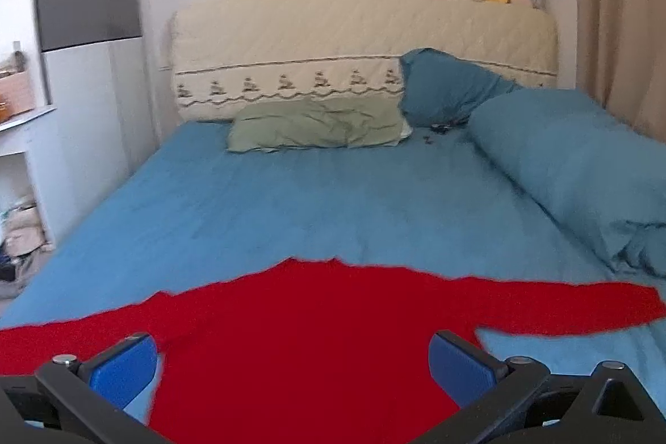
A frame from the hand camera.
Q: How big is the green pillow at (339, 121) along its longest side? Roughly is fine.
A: The object referred to as the green pillow at (339, 121) is roughly 630 mm long.
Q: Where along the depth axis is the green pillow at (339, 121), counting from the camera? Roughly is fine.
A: In this image, the depth of the green pillow at (339, 121) is roughly 1461 mm.
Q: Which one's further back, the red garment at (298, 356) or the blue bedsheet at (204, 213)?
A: In terms of distance to the camera, between the red garment at (298, 356) and the blue bedsheet at (204, 213) the larger belongs to the blue bedsheet.
